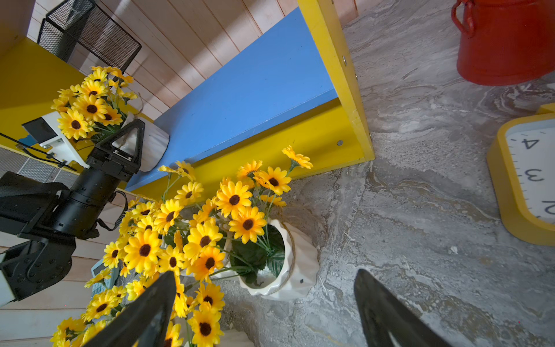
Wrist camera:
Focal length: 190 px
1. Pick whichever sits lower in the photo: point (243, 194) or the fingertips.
the fingertips
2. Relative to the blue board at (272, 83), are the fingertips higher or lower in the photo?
lower
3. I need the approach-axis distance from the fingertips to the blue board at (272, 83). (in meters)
0.224 m
